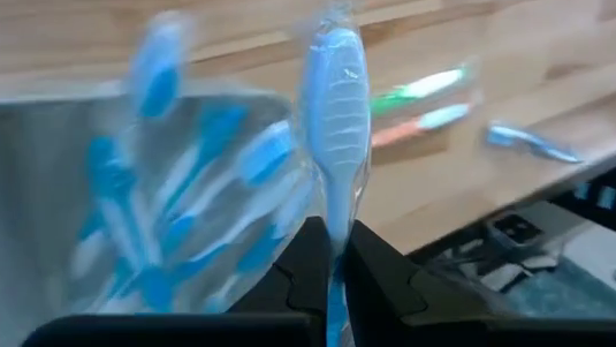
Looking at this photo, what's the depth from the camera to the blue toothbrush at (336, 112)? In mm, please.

It's about 95mm away.

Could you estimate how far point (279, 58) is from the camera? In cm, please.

Maybe 24.5cm.

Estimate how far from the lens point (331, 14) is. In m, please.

0.248m.

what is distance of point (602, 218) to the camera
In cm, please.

Somewhere near 72.5cm.

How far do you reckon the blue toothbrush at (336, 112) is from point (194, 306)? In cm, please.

It's about 17.3cm.

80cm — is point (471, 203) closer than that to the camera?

Yes

